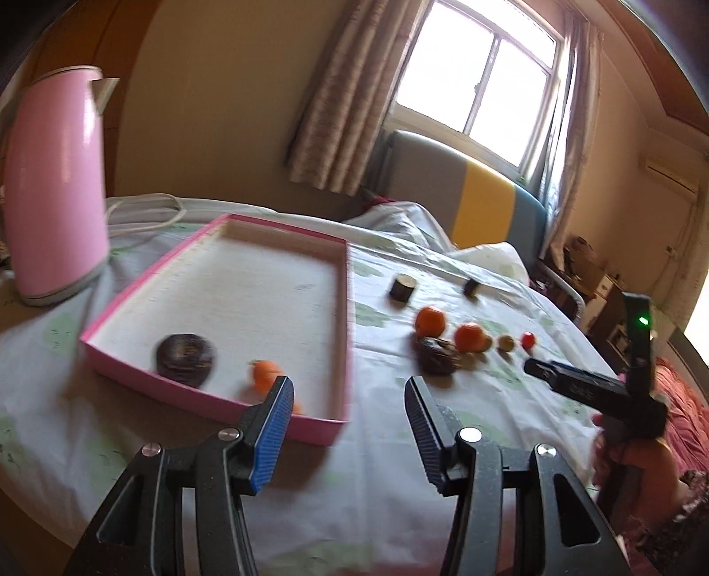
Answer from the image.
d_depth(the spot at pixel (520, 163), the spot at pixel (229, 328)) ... 1.194 m
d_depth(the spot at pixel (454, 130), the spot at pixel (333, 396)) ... 1.048 m
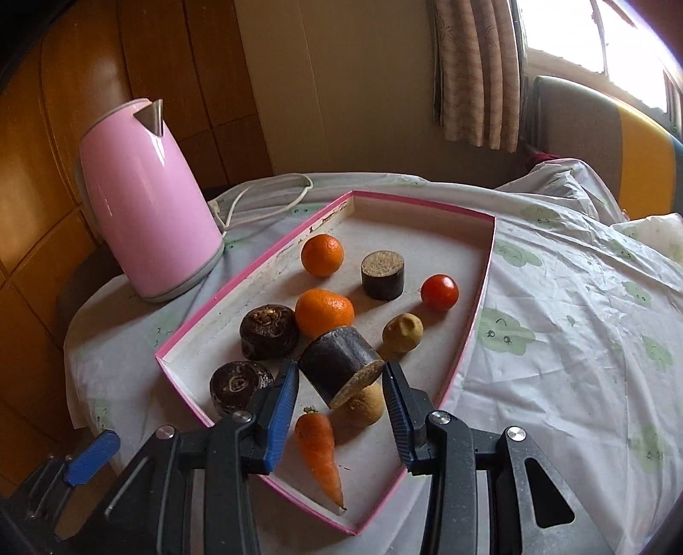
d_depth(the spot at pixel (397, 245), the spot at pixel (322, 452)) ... 0.149 m
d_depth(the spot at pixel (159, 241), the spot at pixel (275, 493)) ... 0.116 m
